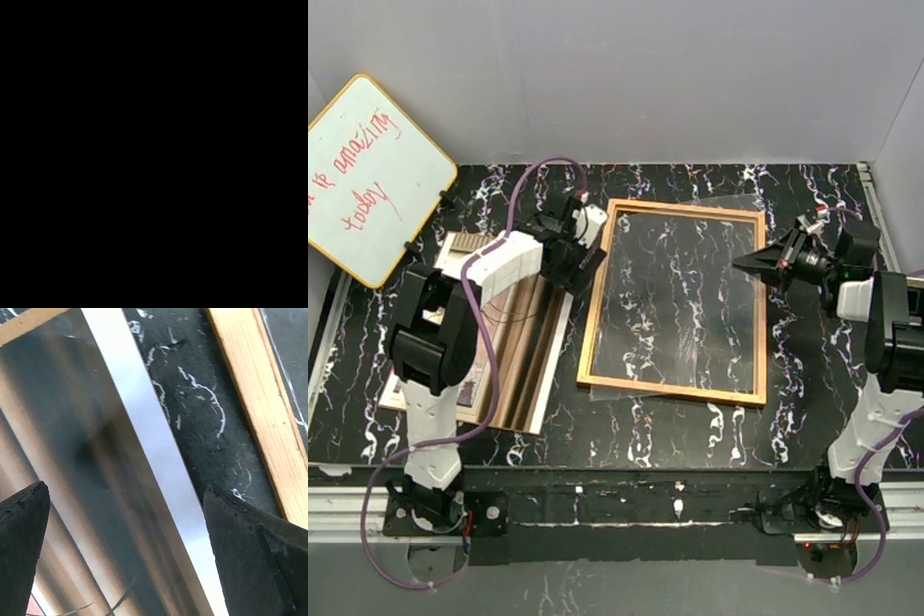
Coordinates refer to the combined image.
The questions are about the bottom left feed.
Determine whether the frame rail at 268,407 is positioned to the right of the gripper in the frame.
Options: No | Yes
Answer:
Yes
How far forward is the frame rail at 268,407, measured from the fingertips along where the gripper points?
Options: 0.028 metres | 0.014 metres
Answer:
0.014 metres
